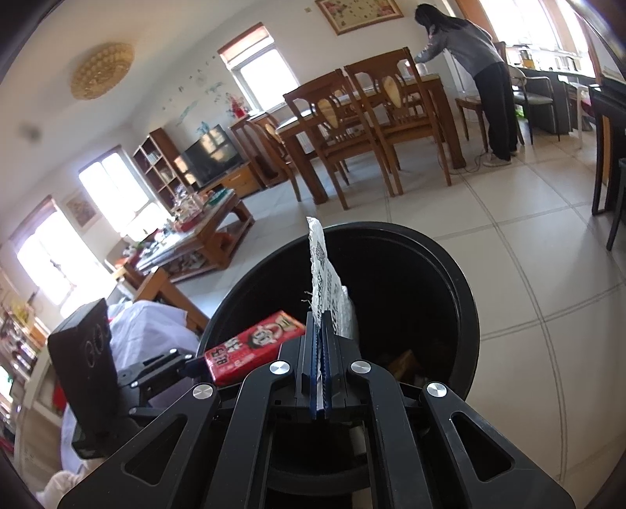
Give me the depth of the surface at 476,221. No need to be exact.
Looks like 4ft.
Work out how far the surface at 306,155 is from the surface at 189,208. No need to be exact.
Looks like 5ft.
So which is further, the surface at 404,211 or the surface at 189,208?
the surface at 189,208
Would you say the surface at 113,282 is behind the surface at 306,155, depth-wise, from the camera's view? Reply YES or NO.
YES
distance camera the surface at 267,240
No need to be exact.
7ft, roughly.
